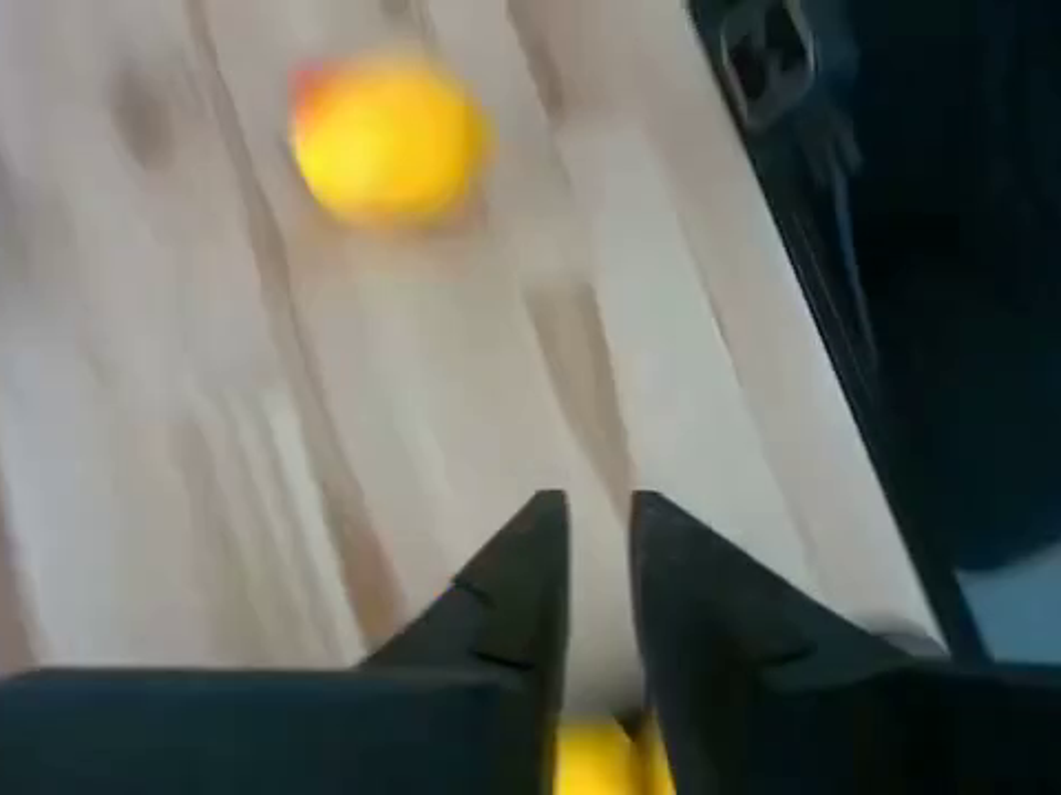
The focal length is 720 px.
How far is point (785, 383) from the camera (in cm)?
31.3
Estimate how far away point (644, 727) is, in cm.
25.2
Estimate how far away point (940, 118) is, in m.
0.359
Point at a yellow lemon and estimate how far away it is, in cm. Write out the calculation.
Pixel: (390, 122)
Edge pixels: (292, 140), (487, 140)
Span in pixels = 487 − 292 = 195 px
Physical span ≈ 6.6 cm
Depth = focal length × physical span / span in pixels = 720 × 6.6 / 195 = 24.4 cm
